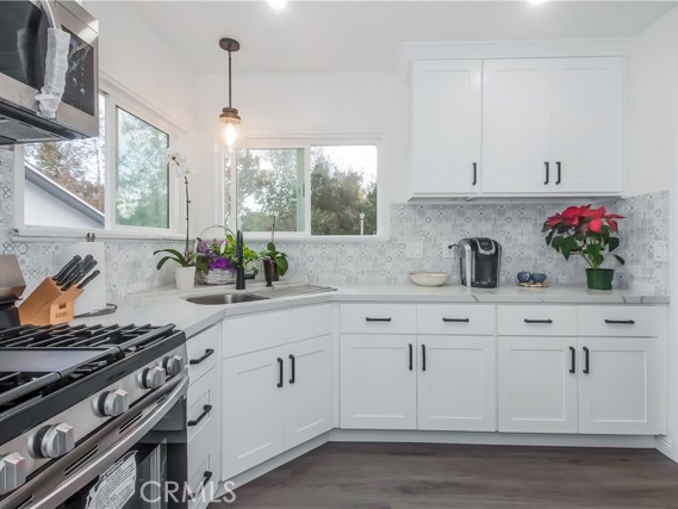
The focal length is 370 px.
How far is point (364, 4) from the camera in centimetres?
199

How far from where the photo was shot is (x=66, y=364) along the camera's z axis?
833mm

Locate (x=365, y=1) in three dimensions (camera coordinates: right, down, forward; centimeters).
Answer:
(14, -134, 197)

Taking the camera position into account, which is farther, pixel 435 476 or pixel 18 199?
pixel 435 476

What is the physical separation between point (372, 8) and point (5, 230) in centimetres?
198

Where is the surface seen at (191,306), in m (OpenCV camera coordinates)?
(-0.70, 0.25, 1.78)

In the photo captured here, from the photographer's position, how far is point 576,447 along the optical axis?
216cm

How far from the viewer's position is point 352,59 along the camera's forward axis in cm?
256

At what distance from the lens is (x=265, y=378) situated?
6.21ft

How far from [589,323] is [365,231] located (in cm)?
155

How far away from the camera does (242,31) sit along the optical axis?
2.26 metres

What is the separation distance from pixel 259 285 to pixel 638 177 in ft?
8.20

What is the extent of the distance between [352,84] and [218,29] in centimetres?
97

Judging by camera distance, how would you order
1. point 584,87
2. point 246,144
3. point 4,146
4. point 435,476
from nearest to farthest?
point 4,146 → point 435,476 → point 584,87 → point 246,144

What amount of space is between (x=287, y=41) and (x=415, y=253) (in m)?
1.65

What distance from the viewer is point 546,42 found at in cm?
233

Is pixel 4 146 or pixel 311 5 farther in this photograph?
pixel 311 5

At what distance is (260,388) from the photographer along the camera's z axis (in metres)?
1.87

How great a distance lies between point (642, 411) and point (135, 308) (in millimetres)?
2763

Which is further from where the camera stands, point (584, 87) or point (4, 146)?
point (584, 87)

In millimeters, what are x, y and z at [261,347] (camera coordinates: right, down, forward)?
(-386, 466, 1872)

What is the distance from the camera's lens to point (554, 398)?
6.93 ft

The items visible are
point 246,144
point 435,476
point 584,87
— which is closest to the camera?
point 435,476
